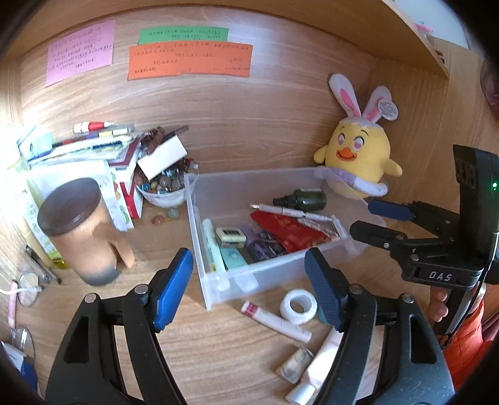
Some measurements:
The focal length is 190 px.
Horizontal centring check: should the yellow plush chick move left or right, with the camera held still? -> left
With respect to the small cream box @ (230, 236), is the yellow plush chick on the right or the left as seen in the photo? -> right
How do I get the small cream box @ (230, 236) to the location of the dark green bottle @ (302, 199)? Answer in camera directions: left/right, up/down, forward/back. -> 4.4 inches right, 1.9 inches up, 3.1 inches forward
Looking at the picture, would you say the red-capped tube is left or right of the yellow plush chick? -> left
